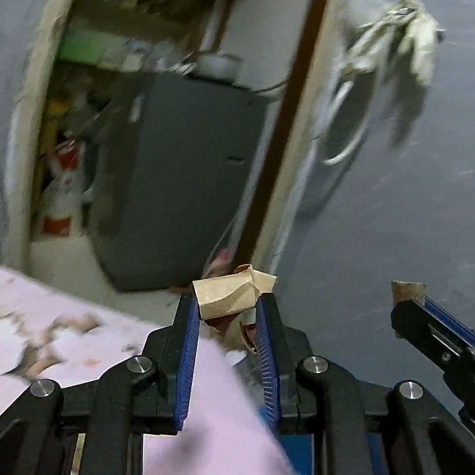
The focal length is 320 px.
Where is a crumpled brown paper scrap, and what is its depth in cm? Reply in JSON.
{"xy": [230, 294], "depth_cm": 14.8}
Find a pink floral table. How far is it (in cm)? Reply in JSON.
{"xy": [39, 371], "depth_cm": 24.3}
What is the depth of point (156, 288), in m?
1.310
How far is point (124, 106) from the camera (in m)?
1.143
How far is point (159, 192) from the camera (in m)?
1.117
